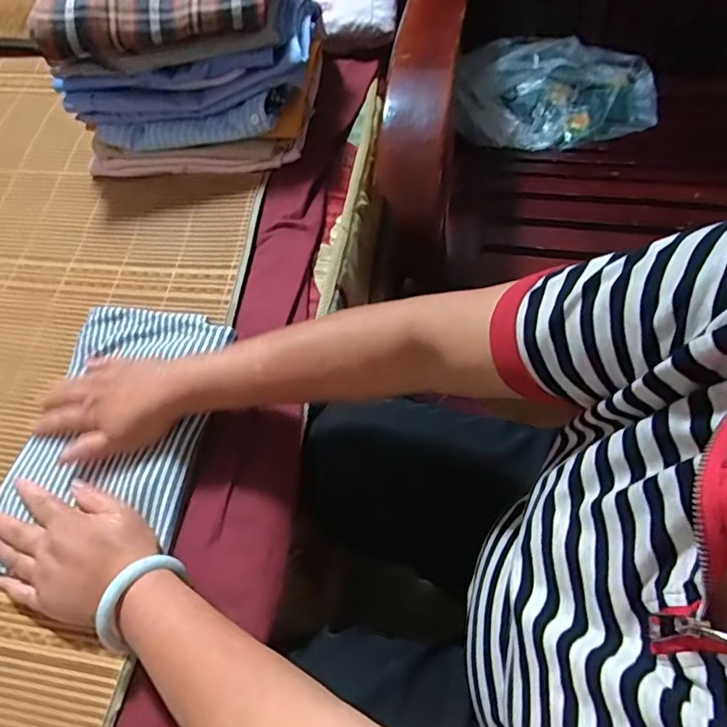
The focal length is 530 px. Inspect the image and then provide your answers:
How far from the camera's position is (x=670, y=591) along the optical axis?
9.74 inches

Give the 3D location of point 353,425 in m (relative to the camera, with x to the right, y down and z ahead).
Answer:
(-0.011, 0.063, 0.542)

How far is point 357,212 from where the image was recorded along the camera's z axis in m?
0.658

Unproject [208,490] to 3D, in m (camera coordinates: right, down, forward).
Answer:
(-0.138, 0.113, 0.474)

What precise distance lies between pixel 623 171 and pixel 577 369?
57.9 centimetres

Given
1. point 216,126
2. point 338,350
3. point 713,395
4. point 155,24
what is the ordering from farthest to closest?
point 216,126 → point 155,24 → point 338,350 → point 713,395

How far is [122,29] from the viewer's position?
0.556 meters

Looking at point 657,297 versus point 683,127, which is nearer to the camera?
point 657,297

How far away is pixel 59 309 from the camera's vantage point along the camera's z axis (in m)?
0.619

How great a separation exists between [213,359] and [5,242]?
1.369 ft

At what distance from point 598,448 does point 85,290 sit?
1.887 feet

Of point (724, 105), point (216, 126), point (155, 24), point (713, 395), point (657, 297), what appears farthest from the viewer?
point (724, 105)

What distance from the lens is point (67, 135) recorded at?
2.436 ft

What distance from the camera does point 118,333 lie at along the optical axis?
0.561m

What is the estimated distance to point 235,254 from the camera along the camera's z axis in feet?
2.019

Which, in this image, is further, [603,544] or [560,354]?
[560,354]

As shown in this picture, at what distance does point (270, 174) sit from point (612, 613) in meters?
0.560

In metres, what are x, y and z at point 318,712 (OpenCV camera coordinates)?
(-0.026, 0.207, 0.317)

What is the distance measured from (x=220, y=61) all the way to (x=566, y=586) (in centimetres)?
61.0

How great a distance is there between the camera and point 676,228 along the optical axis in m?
0.729

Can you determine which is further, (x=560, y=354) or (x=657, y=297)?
(x=560, y=354)

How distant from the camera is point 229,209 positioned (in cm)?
64.6

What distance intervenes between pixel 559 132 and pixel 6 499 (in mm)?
841
